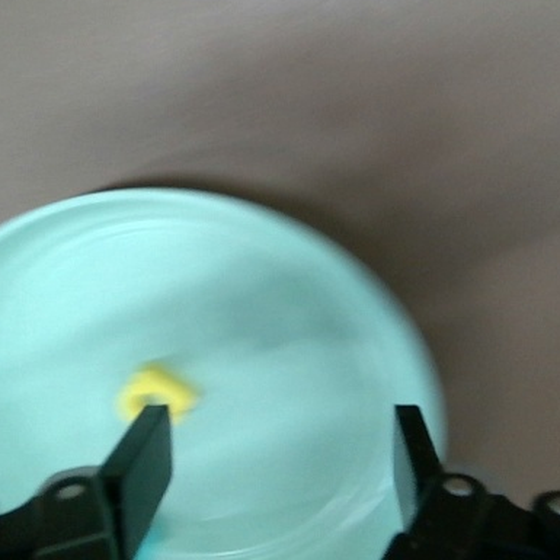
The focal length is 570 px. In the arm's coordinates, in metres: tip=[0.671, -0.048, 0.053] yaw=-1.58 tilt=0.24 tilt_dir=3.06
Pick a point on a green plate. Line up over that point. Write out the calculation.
Green plate: pixel (22, 298)
Where the gripper would land: (291, 344)
Offset right in the image ≈ -0.095 m
Offset up in the image ≈ 0.022 m
Image right, in the arm's axes = (cos(yaw), sin(yaw)) = (cos(-1.58), sin(-1.58)) = (-0.009, -1.000)
Image up, in the arm's axes = (-sin(yaw), cos(yaw)) = (1.000, -0.009)
Move = offset right × image right + offset up × image up = -0.095 × (-0.009, -1.000) + 0.022 × (1.000, -0.009) = (0.023, 0.095) m
New position = tip + move = (0.671, -0.048) + (0.023, 0.095) = (0.694, 0.047) m
Length of the move = √(0.023² + 0.095²) = 0.098 m
Lined up already (within 0.02 m)? 0.098 ≥ 0.02, so no
